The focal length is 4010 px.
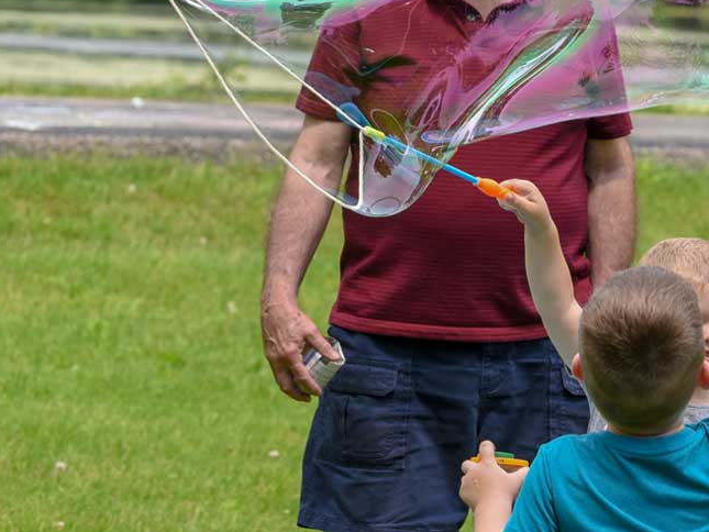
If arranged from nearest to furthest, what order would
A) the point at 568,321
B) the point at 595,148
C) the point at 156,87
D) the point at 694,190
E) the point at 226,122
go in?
the point at 568,321, the point at 595,148, the point at 694,190, the point at 226,122, the point at 156,87

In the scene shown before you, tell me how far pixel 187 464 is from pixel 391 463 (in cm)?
657

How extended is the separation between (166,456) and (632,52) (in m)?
6.77

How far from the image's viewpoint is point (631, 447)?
5.78 meters

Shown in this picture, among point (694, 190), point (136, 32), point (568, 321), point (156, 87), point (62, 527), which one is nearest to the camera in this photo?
point (568, 321)

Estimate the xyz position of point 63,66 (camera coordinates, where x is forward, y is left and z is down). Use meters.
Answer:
(46.28, 3.35, -2.30)

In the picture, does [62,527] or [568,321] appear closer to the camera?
[568,321]

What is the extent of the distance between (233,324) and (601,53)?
36.2ft

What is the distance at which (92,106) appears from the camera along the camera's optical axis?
109ft

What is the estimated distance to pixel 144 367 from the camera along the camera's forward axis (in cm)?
1742

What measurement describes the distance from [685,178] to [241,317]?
749cm

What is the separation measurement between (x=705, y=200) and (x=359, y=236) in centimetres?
1718

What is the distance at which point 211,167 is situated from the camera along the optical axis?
25.1 metres

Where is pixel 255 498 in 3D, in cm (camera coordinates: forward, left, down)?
(1394, 34, 81)

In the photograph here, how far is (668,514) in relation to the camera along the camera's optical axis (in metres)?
5.78

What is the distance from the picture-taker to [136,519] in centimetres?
1317

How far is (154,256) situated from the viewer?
70.3 feet

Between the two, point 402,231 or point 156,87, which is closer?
point 402,231

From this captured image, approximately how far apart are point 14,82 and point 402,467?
2987 centimetres

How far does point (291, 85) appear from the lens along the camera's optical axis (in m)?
44.9

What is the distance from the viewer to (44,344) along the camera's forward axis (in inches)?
707

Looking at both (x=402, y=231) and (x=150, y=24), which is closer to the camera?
(x=402, y=231)

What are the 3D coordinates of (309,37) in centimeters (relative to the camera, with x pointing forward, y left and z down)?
(830, 9, -47)
